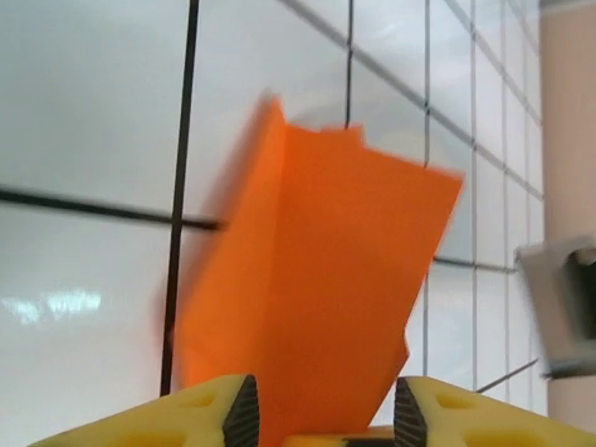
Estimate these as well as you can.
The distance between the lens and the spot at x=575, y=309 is 136 millimetres.
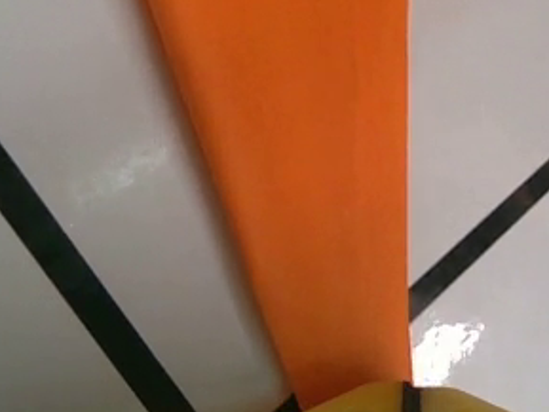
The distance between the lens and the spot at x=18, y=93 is 84 millimetres.
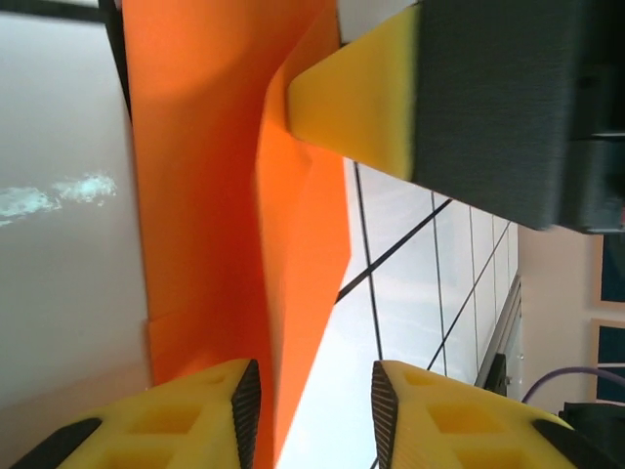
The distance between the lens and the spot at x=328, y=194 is 150 millimetres.
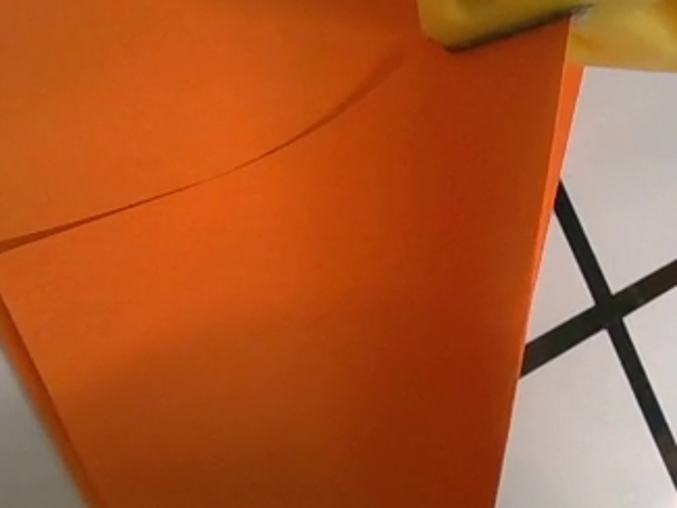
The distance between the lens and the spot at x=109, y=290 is 97 millimetres.
